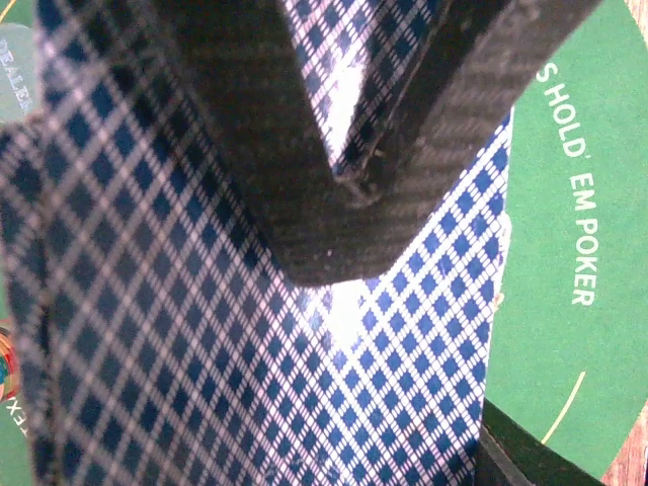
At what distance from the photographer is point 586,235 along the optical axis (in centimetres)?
21.2

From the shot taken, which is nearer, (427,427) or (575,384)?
(427,427)

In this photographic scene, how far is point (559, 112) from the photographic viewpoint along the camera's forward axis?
20.8 centimetres

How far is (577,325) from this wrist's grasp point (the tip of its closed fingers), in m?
0.183

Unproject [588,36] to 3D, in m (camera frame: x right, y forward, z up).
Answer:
(0.135, 0.204, 0.109)

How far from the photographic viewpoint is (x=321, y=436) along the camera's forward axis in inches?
2.21

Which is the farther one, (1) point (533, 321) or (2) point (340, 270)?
(1) point (533, 321)

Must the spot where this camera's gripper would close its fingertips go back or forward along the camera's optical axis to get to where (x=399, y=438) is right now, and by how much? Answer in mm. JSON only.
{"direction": "back", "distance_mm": 36}

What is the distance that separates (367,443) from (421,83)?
0.162 feet

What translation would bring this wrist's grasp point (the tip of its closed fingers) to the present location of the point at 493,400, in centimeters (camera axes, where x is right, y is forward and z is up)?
(9.4, 13.1, -5.3)

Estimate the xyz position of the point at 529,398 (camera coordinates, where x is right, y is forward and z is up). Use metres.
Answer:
(0.114, 0.223, -0.086)

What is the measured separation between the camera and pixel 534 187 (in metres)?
0.213

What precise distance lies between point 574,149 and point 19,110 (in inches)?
12.72

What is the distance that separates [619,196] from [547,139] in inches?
1.91

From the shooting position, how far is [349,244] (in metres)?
0.052

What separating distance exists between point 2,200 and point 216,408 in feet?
0.096

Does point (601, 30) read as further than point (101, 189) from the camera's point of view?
Yes

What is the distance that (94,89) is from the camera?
32 millimetres

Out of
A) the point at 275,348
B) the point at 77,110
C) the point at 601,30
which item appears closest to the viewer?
the point at 77,110

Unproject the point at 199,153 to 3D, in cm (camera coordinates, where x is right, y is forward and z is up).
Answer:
(-1.3, 4.1, 1.0)

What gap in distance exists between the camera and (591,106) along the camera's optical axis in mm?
206

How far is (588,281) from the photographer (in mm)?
214

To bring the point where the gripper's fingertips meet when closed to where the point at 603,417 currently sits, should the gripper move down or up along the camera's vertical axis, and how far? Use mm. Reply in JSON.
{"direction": "down", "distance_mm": 61}

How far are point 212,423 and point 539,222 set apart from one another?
215 millimetres

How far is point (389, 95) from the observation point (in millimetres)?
53

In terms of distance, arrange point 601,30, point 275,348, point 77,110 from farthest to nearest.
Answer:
1. point 601,30
2. point 275,348
3. point 77,110

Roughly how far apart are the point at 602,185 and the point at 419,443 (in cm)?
20.9
